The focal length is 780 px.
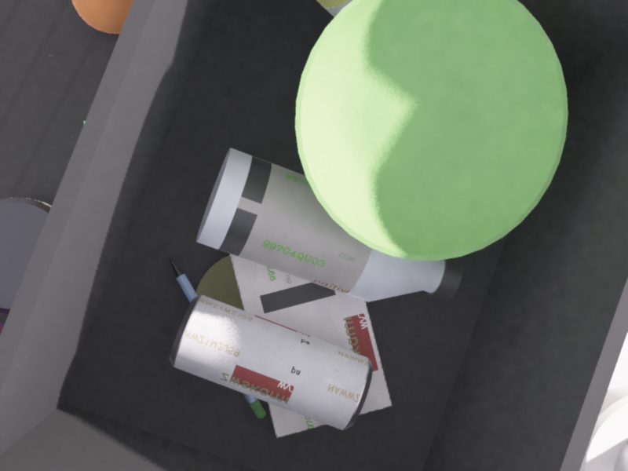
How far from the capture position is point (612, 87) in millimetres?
530

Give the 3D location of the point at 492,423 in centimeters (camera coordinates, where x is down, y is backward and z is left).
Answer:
(12.4, -51.7, -11.8)

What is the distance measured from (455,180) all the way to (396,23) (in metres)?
0.108

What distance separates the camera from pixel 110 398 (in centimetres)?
59.8

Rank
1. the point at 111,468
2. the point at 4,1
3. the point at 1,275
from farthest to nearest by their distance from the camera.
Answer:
the point at 4,1 > the point at 1,275 > the point at 111,468

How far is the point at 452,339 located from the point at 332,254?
0.166 metres

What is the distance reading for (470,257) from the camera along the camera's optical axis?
2.057 ft

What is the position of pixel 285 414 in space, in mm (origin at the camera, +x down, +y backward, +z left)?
(131, -572, 21)

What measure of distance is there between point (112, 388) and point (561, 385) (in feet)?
1.099

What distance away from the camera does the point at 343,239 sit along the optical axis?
1.671ft

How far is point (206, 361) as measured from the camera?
1.709 ft

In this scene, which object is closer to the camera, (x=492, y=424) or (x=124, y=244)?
(x=492, y=424)

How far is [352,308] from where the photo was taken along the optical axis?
578mm

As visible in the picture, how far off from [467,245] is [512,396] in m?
0.103

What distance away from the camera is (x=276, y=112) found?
0.615 meters

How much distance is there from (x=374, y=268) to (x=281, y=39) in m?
0.214

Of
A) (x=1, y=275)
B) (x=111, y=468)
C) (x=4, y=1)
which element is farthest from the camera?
(x=4, y=1)

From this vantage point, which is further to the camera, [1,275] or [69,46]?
[69,46]

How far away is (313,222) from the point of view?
0.505m

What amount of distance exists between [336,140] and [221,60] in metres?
0.173

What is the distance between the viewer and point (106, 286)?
0.586m

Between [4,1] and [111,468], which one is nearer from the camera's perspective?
[111,468]

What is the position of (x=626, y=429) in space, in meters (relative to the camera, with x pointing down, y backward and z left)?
(0.150, -0.602, -0.240)
